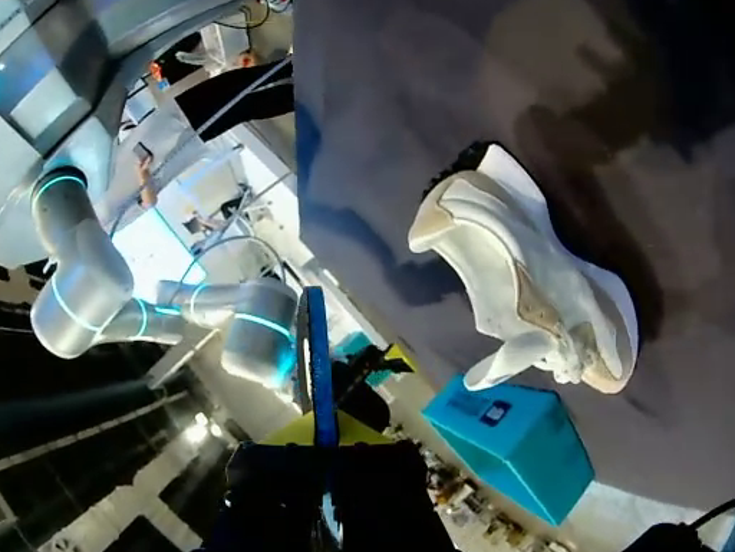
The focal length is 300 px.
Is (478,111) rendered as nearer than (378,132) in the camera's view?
Yes

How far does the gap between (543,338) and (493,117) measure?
188 millimetres

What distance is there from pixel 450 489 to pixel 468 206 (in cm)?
714.9

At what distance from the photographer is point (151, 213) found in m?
1.583

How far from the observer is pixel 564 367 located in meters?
0.219

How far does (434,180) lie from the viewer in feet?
1.146

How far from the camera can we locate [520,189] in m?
0.241

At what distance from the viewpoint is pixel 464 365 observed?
658 millimetres

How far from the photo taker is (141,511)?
8.230 ft

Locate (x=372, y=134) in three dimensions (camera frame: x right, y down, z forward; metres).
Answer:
(0.011, -0.187, 0.372)

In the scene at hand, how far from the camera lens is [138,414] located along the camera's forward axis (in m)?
3.918

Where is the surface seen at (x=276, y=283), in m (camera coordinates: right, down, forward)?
(-0.153, 0.013, 0.495)

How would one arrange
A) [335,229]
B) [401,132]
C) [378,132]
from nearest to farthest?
1. [401,132]
2. [378,132]
3. [335,229]

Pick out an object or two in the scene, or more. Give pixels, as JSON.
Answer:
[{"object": "insole", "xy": [319, 354]}]

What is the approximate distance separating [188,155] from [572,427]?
167.7 cm

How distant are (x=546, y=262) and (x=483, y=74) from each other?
0.163 m

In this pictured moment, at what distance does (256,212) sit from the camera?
377.4 centimetres

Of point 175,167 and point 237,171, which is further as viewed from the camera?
point 237,171
